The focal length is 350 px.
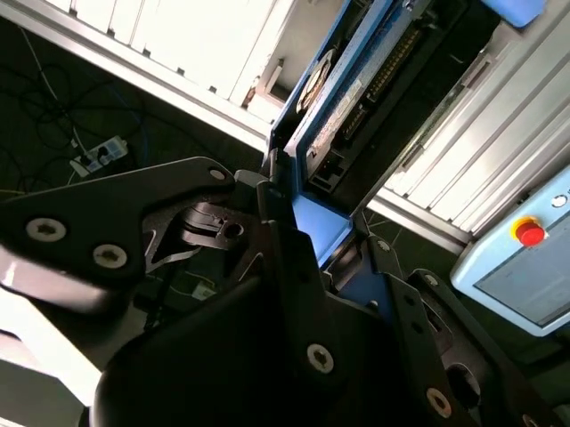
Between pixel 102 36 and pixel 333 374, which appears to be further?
pixel 102 36

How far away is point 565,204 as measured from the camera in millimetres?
431

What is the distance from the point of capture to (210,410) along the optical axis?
5.6 centimetres

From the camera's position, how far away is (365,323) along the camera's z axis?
88 millimetres

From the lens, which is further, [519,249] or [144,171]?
[519,249]

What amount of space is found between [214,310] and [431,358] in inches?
2.03

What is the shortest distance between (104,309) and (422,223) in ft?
1.592

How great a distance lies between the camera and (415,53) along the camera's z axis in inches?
4.39

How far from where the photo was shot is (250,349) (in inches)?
2.72

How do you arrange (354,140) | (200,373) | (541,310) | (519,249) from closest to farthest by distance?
(200,373), (354,140), (519,249), (541,310)

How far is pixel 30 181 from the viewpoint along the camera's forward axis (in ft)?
4.585

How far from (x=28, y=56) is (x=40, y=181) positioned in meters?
0.477

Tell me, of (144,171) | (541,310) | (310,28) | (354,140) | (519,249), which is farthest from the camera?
(541,310)

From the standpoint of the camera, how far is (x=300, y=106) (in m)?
0.198

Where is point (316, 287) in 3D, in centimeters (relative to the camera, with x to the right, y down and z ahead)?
(0.8, 1.8, 8.3)

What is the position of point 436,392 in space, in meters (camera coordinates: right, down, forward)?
(0.032, 0.038, 0.073)

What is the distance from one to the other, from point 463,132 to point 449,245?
0.568 ft

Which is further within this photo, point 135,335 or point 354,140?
point 354,140

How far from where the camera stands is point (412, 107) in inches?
4.62

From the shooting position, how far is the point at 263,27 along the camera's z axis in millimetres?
369

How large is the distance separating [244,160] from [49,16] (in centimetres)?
100.4

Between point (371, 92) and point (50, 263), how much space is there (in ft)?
0.344

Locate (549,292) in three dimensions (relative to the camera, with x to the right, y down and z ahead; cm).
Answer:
(39.0, 11.8, 51.1)
